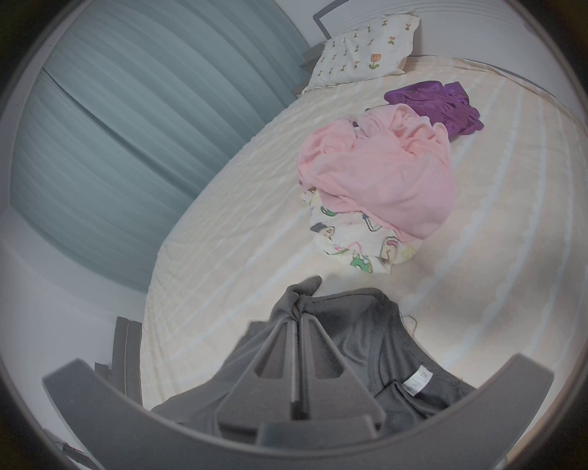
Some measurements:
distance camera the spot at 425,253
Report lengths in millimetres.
155 millimetres.
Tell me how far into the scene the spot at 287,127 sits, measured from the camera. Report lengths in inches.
24.4 inches.
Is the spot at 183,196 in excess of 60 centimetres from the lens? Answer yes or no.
Yes.
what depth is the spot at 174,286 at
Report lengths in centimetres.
53.5 centimetres.
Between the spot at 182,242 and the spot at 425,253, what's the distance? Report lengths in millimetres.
899 millimetres.
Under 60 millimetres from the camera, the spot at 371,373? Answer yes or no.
No.
